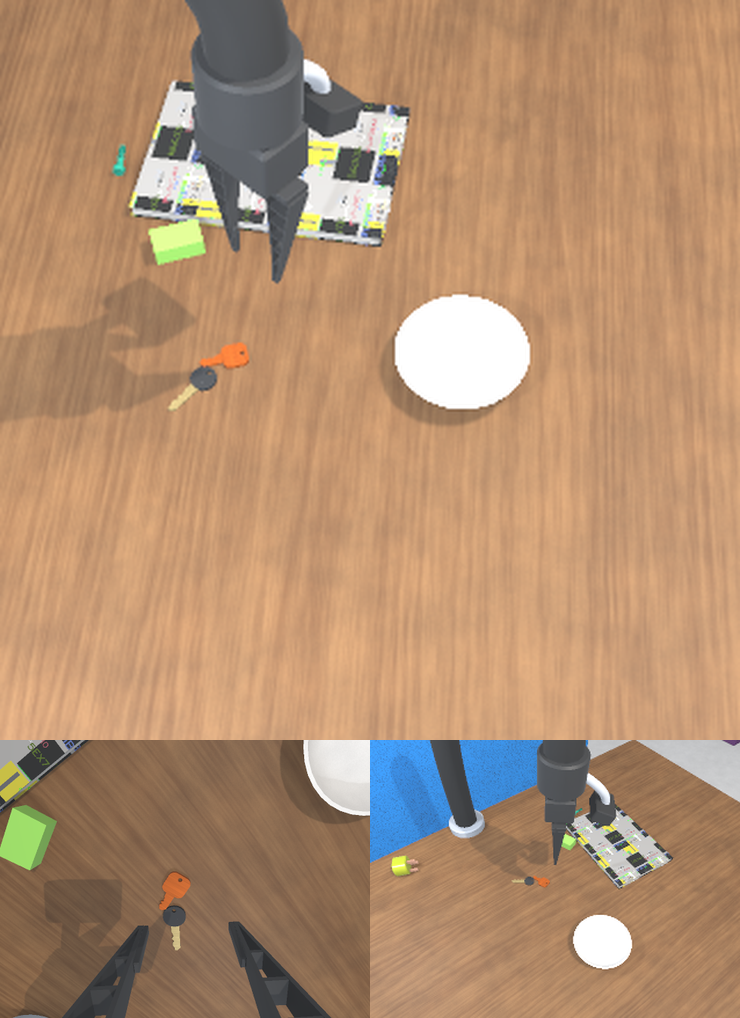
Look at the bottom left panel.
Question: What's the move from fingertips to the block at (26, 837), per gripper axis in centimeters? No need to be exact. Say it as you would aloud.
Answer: left thirteen centimetres / up three centimetres / forward ten centimetres

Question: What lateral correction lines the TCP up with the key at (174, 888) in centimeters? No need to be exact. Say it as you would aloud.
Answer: left one centimetre

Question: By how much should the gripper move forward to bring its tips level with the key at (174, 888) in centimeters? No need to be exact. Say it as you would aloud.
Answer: eleven centimetres

